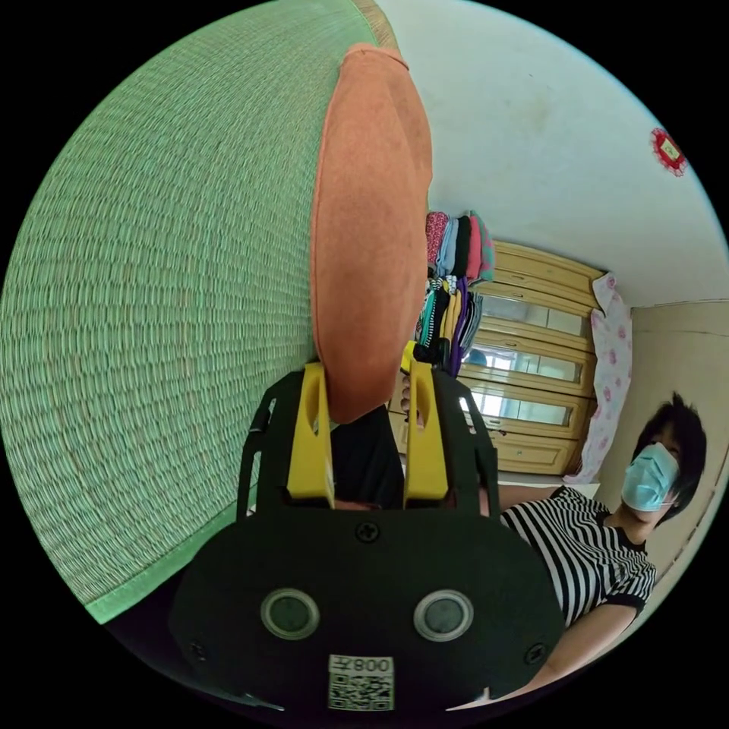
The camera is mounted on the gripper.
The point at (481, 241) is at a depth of 95.2 centimetres.
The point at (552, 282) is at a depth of 110.6 centimetres.
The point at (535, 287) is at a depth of 115.4 centimetres.
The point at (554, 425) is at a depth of 127.3 centimetres.
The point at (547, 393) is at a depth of 126.1 centimetres.
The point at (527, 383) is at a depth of 129.5 centimetres.
